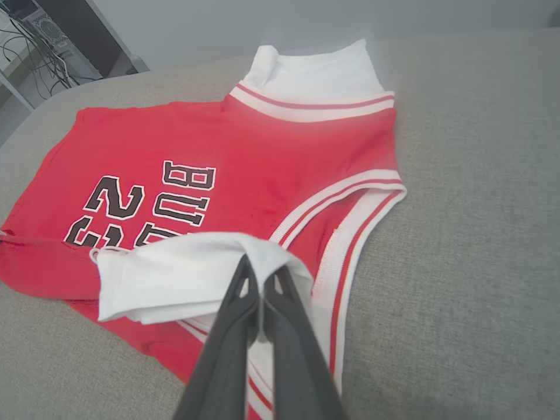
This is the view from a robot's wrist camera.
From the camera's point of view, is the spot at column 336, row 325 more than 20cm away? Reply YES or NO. NO
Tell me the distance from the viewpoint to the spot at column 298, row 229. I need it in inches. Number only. 7.8
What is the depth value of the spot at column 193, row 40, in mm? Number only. 645
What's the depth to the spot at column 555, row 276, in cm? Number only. 15.5
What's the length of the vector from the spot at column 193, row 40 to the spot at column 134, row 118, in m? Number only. 0.420
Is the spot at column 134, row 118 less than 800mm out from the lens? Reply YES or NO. YES
